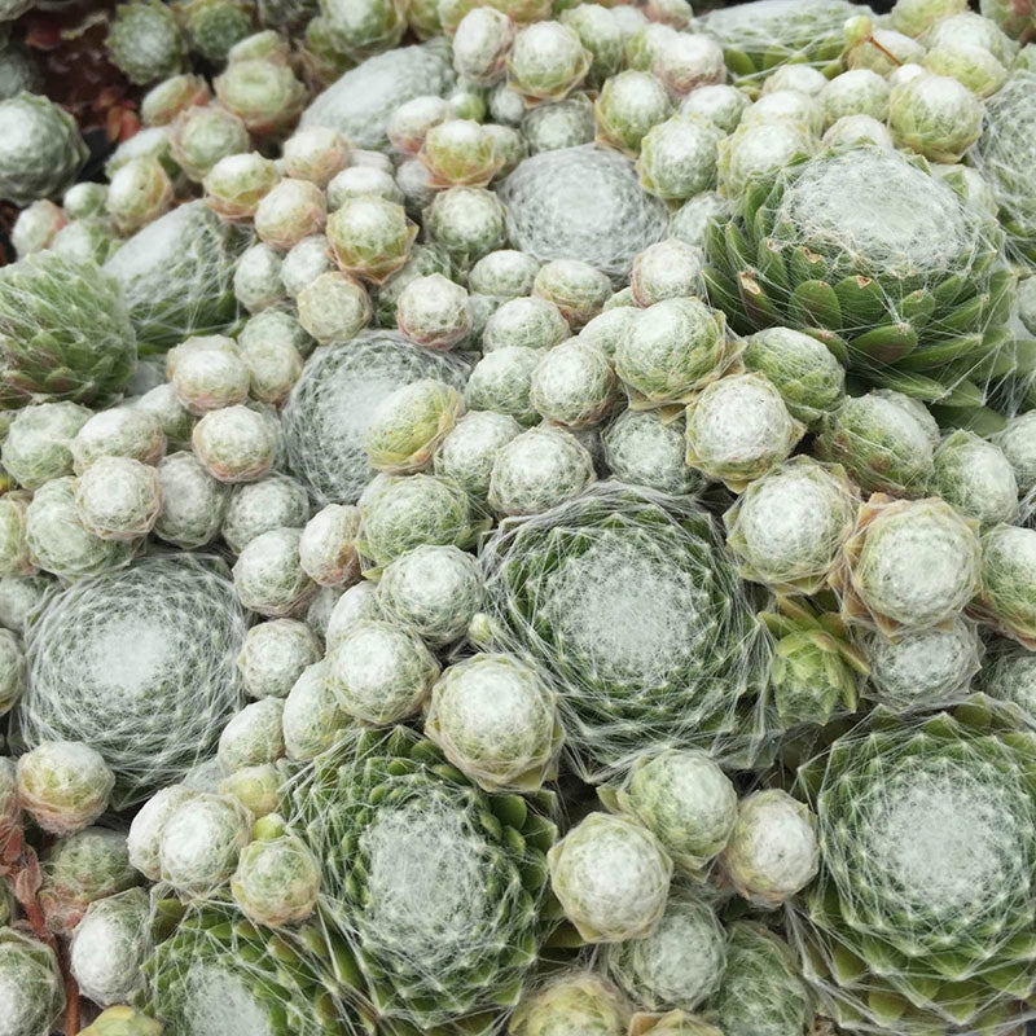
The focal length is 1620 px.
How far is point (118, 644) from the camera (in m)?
0.27
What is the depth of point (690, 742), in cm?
23.2
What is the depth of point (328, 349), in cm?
28.6
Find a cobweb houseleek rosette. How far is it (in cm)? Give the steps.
Location: (872, 272)
Edges: (740, 210), (1009, 339)
Size in the image = √((1009 - 740)² + (339 - 210)²) = 298 px
Real size ≈ 4.6 cm
Depth = focal length · real size / size in the image = 1620 · 4.6 / 298 = 25.0 cm
